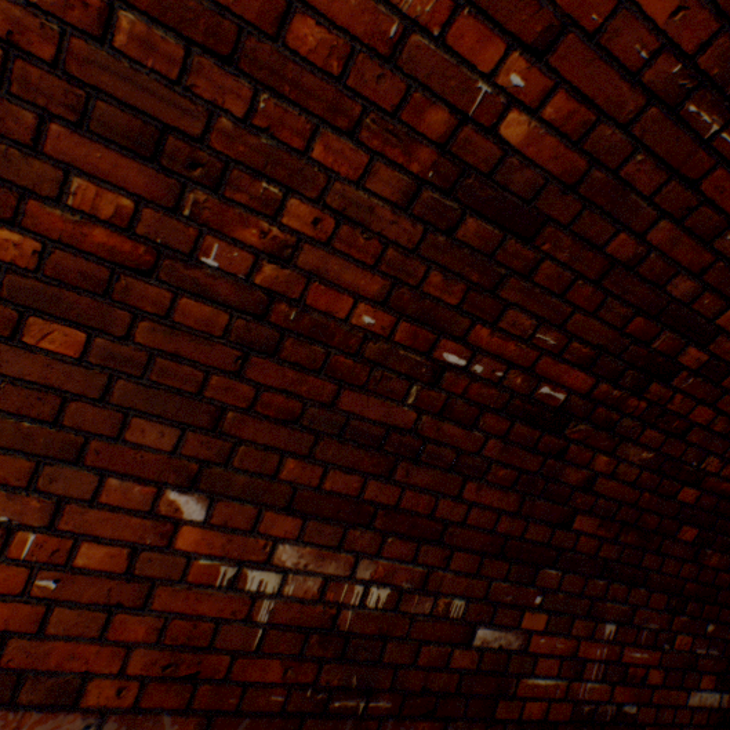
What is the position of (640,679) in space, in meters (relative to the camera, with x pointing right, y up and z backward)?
(1.38, -1.56, -2.30)

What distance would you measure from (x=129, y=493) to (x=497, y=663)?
5.35 feet

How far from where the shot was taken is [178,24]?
902 millimetres

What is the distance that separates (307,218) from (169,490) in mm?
893

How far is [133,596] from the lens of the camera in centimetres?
135

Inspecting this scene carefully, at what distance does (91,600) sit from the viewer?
130 centimetres

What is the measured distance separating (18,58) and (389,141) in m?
0.82

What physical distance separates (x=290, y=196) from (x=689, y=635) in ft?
9.76

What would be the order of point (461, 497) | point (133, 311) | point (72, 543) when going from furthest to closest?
point (461, 497), point (72, 543), point (133, 311)

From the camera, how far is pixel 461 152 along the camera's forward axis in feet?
3.73

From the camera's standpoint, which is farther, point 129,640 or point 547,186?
point 129,640

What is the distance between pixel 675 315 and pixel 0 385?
211cm

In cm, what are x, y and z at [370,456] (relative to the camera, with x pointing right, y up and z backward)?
(2, -31, -155)

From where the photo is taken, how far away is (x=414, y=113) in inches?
41.9

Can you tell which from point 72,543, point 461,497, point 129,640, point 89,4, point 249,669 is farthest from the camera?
point 461,497

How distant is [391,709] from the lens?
1.73 m

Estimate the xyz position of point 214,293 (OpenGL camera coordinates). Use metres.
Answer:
(-0.42, 0.20, -1.22)

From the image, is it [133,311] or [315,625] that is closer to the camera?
[133,311]

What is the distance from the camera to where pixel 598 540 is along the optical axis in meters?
2.05

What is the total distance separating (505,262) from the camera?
1.35 meters

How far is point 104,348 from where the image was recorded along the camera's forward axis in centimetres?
119

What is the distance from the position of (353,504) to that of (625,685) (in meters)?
1.83

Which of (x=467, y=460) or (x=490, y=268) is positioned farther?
(x=467, y=460)
